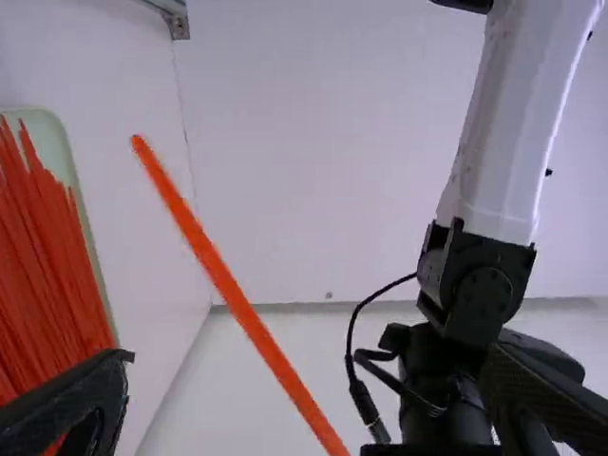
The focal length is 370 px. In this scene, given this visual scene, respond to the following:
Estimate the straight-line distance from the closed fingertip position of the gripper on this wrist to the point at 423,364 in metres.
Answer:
0.199

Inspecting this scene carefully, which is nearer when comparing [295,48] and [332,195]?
[295,48]

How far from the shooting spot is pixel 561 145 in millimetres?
788

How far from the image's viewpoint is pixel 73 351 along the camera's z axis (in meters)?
0.419

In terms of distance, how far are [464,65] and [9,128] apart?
2.468 ft

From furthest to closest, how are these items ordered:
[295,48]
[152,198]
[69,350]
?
[295,48] → [152,198] → [69,350]

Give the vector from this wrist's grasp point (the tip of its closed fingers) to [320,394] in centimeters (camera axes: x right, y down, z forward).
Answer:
(2.9, 27.5, 61.4)

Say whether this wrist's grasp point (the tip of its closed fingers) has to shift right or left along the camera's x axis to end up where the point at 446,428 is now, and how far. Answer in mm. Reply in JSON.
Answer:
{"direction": "right", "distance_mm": 84}

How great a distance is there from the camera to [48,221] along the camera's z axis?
15.40 inches

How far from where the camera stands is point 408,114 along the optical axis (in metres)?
0.778

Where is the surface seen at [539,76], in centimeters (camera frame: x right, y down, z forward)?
(14.9, -10.0, 23.5)

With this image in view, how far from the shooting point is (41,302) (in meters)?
0.375

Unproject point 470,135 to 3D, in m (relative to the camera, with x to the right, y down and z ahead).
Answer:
(0.117, -0.069, 0.263)

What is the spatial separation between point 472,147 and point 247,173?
0.630 metres

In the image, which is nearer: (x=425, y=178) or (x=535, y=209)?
(x=535, y=209)

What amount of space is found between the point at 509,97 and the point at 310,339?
0.719 meters

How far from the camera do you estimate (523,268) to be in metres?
0.247

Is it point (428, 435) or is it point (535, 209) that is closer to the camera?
point (428, 435)

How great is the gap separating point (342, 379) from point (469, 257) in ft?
1.868

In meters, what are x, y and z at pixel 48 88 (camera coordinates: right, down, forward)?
(-0.280, -0.157, 0.403)

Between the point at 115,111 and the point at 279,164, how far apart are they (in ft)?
1.199

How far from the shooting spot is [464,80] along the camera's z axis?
750mm

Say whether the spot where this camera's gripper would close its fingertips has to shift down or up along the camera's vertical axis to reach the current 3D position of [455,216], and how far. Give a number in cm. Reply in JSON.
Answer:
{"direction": "up", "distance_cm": 4.6}

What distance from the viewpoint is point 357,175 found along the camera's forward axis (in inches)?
32.66

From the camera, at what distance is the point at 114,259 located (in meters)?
0.522

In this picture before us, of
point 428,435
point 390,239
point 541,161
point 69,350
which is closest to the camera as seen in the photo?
point 428,435

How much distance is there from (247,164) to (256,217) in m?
0.124
